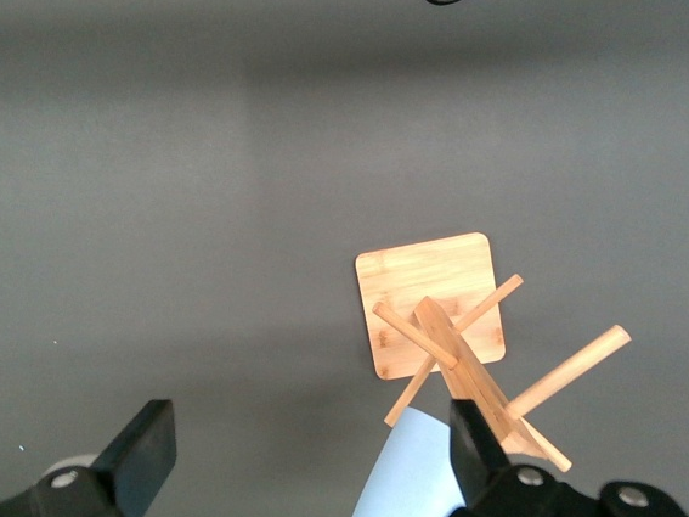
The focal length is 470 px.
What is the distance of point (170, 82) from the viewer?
561 mm

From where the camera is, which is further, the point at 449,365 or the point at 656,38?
the point at 656,38

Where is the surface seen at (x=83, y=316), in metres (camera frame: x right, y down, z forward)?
(-0.339, 0.076, 0.600)

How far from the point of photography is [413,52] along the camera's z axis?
1.809 ft

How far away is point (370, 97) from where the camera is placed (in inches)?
22.00

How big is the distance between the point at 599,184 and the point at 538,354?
220 mm

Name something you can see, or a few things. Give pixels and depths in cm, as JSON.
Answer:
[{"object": "rack", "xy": [439, 321], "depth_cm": 47.8}, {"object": "cup", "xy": [411, 484], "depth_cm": 27.8}]

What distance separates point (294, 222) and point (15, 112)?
37.6cm

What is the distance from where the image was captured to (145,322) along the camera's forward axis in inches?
23.58

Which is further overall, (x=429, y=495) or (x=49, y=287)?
(x=49, y=287)

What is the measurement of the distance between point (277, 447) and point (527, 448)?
0.437 m

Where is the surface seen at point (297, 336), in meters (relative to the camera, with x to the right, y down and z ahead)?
(-0.060, 0.098, 0.597)

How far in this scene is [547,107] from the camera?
1.824 ft

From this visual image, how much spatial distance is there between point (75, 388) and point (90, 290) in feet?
0.444

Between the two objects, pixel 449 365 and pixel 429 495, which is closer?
pixel 429 495

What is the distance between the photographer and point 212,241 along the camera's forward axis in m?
0.584

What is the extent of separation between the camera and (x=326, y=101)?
0.560 metres

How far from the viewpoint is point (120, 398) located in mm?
612
